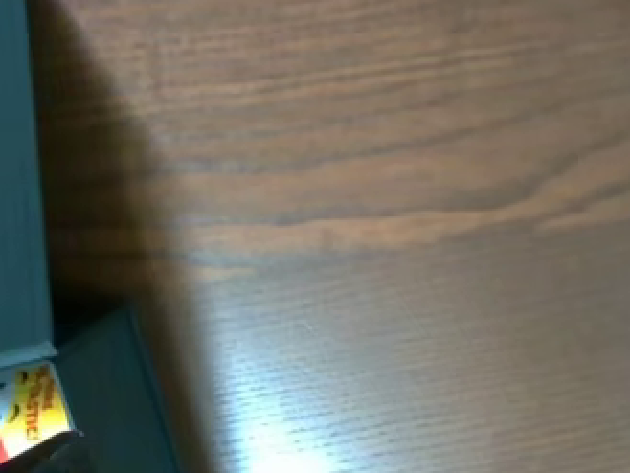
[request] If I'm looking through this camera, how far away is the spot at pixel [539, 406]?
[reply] 30.9cm
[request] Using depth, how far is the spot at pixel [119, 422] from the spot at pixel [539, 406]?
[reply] 20.1cm
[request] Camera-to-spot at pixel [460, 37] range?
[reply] 28.8cm
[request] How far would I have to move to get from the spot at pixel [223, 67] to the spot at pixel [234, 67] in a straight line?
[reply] 0.5cm
